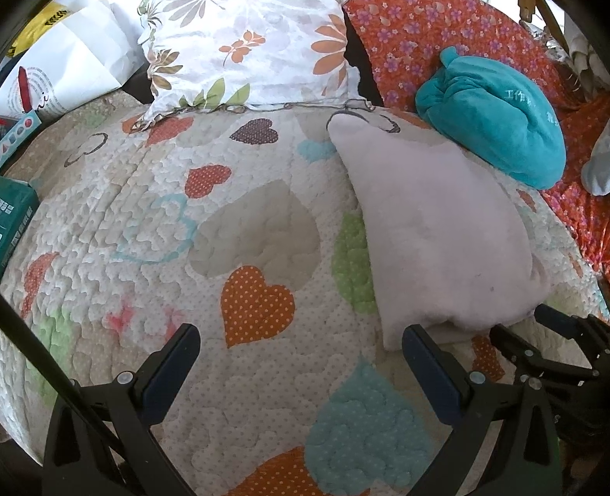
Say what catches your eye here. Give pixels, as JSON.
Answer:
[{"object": "white paper bag", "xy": [71, 61]}, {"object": "green box", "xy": [13, 224]}]

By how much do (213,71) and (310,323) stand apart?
422 mm

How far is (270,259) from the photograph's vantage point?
7.31 inches

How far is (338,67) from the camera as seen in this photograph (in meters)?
0.335

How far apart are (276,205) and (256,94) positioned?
26.2cm

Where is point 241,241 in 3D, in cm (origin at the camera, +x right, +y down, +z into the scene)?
(-5.4, -0.5, 19.5)

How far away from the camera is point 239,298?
0.162m

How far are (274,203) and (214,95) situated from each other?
0.910 ft

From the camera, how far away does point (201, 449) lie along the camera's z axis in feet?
0.307

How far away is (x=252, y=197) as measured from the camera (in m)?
0.231

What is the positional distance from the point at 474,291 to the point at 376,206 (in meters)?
0.097

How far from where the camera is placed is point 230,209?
0.220 m

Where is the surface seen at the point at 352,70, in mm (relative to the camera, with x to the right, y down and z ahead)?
(96, -356, 375)

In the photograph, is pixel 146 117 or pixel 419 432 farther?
pixel 146 117

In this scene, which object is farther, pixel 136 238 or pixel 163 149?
pixel 163 149

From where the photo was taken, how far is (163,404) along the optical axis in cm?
6.1

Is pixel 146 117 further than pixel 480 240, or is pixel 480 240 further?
pixel 146 117

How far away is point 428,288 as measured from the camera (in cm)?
12.5
